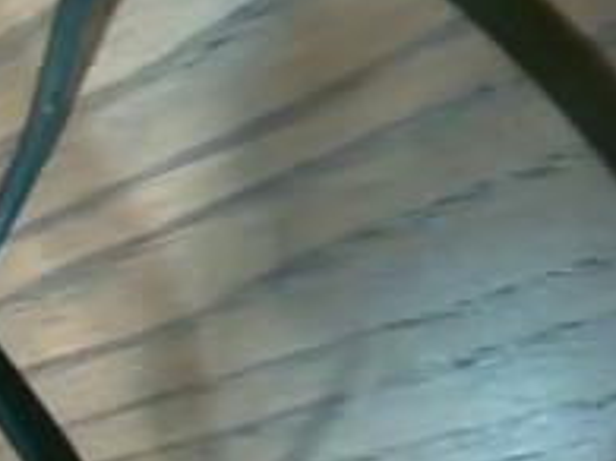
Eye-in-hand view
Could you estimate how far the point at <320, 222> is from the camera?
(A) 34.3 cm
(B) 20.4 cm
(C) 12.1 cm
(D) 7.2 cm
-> (C) 12.1 cm
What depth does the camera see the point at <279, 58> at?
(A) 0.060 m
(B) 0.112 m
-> (B) 0.112 m
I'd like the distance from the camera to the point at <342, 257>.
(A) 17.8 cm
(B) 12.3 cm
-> (B) 12.3 cm
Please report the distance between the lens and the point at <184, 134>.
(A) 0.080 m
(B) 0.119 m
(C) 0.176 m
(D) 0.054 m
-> (B) 0.119 m
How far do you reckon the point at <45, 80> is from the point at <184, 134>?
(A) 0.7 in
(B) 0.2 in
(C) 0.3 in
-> (A) 0.7 in
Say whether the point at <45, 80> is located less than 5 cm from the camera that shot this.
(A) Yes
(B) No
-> (B) No
